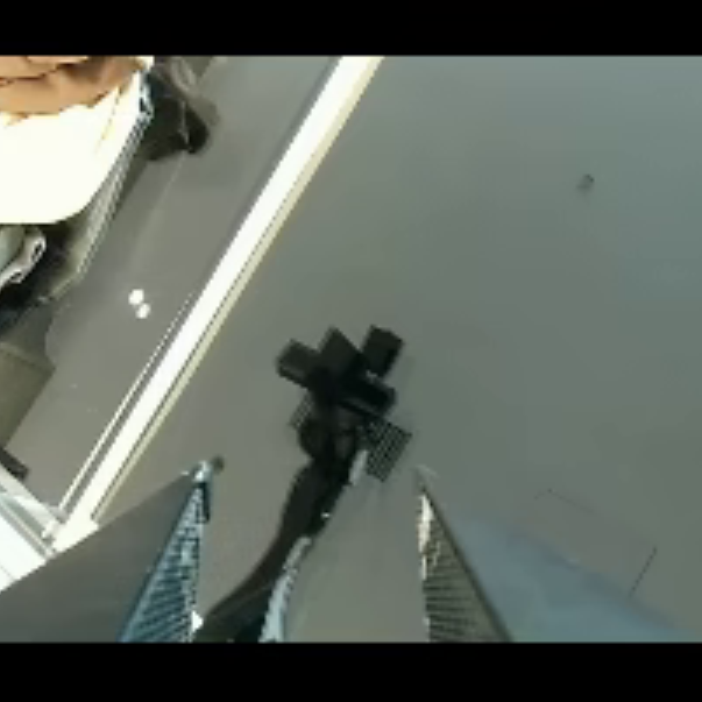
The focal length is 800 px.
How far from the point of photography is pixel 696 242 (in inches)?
17.43

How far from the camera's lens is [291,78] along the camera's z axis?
2.128 ft

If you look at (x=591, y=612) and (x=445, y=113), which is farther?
(x=445, y=113)

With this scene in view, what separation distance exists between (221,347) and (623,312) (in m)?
0.270

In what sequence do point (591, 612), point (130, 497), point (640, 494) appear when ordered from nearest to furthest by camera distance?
point (591, 612) < point (640, 494) < point (130, 497)

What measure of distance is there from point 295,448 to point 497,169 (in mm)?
218

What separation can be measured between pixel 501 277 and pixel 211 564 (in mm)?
253

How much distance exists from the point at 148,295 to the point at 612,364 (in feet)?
1.168

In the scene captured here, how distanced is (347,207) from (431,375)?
150mm

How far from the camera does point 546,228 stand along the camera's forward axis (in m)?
0.487

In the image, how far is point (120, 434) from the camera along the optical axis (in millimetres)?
581

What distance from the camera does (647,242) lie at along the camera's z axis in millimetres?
454

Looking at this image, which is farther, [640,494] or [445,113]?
[445,113]

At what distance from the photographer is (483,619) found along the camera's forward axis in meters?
0.123

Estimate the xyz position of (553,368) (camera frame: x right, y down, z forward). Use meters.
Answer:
(0.111, 0.010, 0.452)

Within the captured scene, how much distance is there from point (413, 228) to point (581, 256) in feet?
0.372

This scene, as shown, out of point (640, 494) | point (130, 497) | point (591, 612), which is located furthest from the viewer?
point (130, 497)

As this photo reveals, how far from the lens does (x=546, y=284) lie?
0.474 m

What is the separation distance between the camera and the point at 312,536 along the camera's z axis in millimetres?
475

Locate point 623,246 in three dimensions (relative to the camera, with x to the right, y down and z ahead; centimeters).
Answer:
(15.0, -5.8, 46.0)

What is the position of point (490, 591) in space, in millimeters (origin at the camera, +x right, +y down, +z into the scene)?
(21, 36, 119)

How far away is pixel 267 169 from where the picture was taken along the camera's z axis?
62.1 centimetres

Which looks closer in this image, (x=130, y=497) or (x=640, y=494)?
(x=640, y=494)
